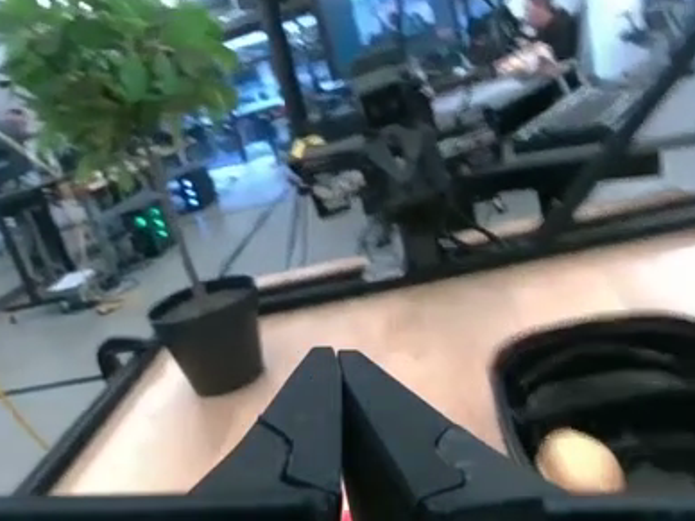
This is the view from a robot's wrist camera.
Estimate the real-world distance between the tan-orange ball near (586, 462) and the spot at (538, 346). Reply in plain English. The Euclidean distance from the tan-orange ball near (586, 462) to the spot at (538, 346) measures 12.9 cm.
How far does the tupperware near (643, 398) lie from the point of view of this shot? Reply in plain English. The estimated depth of the tupperware near (643, 398) from the camera is 37.9 cm.
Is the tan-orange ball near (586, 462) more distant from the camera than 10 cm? yes
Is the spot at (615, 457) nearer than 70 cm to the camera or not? yes
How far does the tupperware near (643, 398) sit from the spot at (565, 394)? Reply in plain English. Straight-line distance, the spot at (565, 394) to the tupperware near (643, 398): 7.1 cm.
